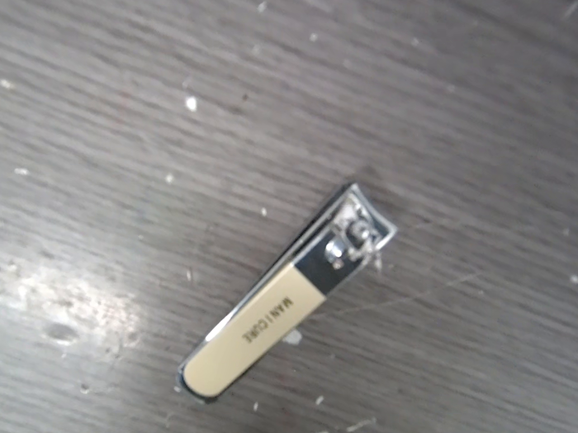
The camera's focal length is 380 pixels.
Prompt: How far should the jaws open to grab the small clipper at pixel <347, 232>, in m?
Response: 0.012

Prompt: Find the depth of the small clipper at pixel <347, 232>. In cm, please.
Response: 7.4

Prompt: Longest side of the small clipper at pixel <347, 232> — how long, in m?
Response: 0.054

